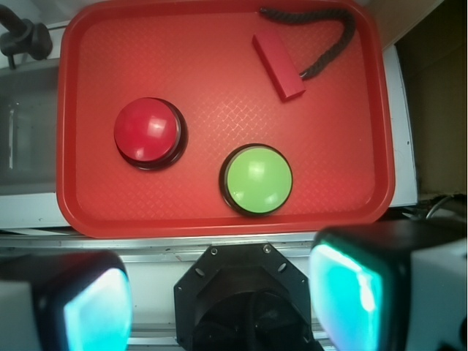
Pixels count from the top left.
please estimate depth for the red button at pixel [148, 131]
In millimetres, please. Looks like 263 millimetres.
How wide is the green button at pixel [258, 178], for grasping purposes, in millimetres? Something like 81 millimetres.
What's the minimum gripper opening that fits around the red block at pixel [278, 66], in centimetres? The red block at pixel [278, 66]: about 3.3 centimetres.
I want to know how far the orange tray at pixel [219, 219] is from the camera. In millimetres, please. About 293 millimetres.
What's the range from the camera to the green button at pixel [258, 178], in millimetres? Its depth is about 262 millimetres.
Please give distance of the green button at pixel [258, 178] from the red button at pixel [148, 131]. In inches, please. About 5.2 inches, straight-line.
